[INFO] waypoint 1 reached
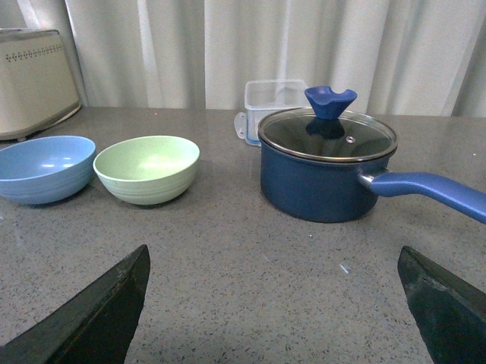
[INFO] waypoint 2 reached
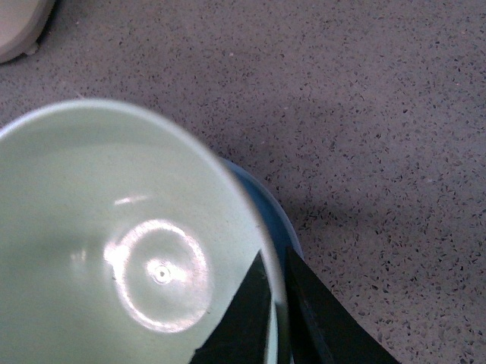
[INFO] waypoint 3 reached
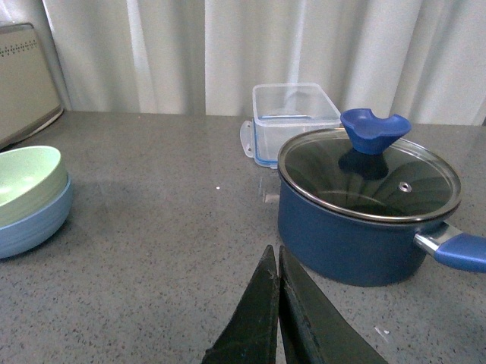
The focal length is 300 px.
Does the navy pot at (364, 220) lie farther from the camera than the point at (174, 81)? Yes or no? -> no
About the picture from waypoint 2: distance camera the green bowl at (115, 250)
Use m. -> 0.145
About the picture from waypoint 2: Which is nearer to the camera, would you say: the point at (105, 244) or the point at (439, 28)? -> point at (105, 244)
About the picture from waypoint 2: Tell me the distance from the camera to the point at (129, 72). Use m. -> 0.223
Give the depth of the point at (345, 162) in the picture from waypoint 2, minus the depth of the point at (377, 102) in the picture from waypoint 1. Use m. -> -0.545
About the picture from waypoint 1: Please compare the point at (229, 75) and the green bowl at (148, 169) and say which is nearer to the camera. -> green bowl at (148, 169)
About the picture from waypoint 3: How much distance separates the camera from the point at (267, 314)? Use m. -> 0.068
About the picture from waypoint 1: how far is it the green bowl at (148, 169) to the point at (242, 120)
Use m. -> 0.260
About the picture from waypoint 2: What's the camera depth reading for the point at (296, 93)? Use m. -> 0.198
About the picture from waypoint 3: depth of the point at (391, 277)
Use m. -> 0.268
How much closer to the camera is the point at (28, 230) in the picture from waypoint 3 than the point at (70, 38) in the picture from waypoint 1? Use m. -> 0.391
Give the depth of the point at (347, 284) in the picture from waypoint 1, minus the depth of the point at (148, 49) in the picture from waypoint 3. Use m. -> -0.308
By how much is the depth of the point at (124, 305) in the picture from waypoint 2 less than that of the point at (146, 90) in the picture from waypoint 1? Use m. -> 0.592
